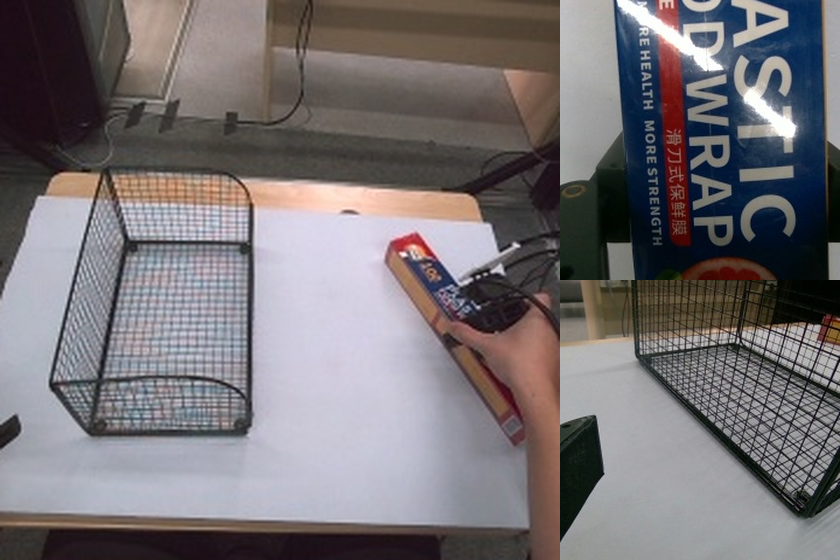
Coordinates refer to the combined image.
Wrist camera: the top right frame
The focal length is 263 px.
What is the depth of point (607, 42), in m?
0.111
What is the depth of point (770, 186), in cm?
7.0
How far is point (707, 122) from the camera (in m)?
0.068
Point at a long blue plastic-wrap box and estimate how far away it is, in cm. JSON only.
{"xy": [721, 135], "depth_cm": 6.8}
